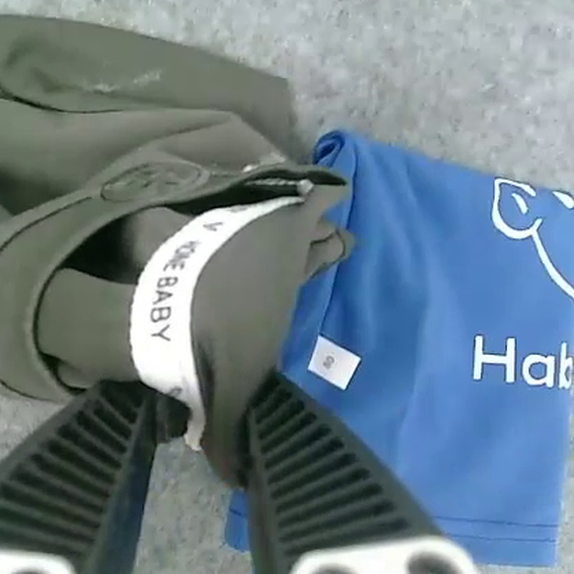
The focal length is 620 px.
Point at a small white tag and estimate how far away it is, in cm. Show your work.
Location: (333, 362)
Edge pixels: (313, 353), (353, 374)
Size in the image = √((353 − 313)² + (374 − 353)²) = 45 px
True size ≈ 1.7 cm
Distance = focal length × true size ÷ size in the image = 620 × 1.7 ÷ 45 = 23.4 cm
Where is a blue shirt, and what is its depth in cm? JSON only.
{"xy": [452, 300], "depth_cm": 25.0}
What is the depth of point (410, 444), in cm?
24.5
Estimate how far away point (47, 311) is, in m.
0.121
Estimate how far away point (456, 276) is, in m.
0.251
